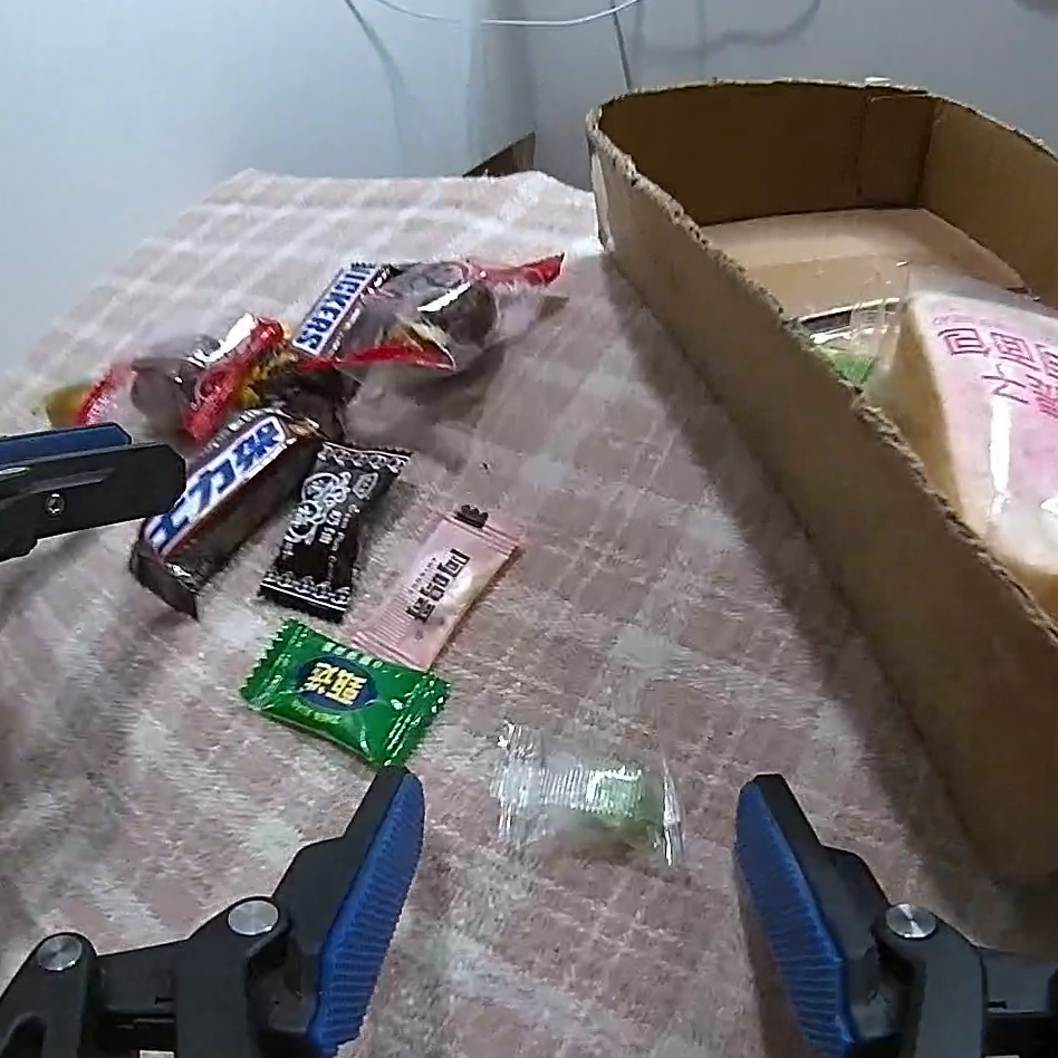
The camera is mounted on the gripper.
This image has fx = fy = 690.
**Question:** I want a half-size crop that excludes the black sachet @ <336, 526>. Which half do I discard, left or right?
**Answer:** left

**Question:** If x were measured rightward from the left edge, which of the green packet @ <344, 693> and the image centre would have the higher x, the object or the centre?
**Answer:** the centre

